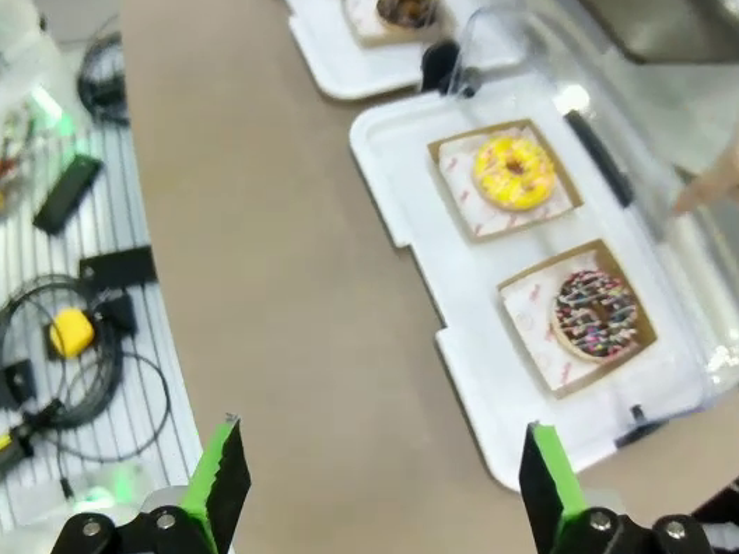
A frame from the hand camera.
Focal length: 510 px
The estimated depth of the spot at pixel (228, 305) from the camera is 52 cm.
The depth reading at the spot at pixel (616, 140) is 38 cm.
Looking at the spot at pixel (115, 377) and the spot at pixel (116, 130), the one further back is the spot at pixel (116, 130).
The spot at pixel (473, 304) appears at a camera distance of 52 cm.
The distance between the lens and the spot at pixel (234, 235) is 55 cm.
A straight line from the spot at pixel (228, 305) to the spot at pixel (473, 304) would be 25 cm long.
